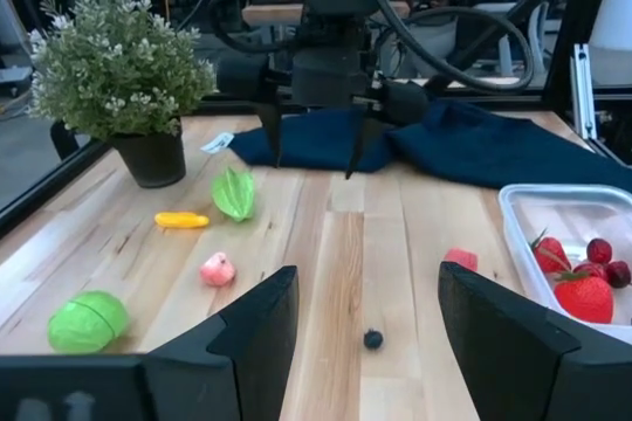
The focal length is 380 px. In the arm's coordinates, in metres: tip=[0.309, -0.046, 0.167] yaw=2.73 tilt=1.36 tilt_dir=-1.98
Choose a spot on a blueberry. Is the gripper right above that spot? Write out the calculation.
Blueberry: pixel (373, 340)
Where the gripper would land: below the image
Offset right in the image ≈ 0.021 m
Offset up in the image ≈ 0.110 m
Image right, in the arm's axes = (cos(yaw), sin(yaw)) = (cos(2.73), sin(2.73)) = (-0.916, 0.400)
Image up, in the arm's axes = (-sin(yaw), cos(yaw)) = (-0.400, -0.916)
Move = offset right · image right + offset up · image up = 0.021 · (-0.916, 0.400) + 0.110 · (-0.400, -0.916) = (-0.063, -0.092) m
Goal = tip + move = (0.309, -0.046) + (-0.063, -0.092) = (0.246, -0.138) m
Distance to move = √((-0.063)² + (-0.092)²) = 0.112 m
Lined up (within 0.02 m)? 0.112 ≥ 0.02, so no
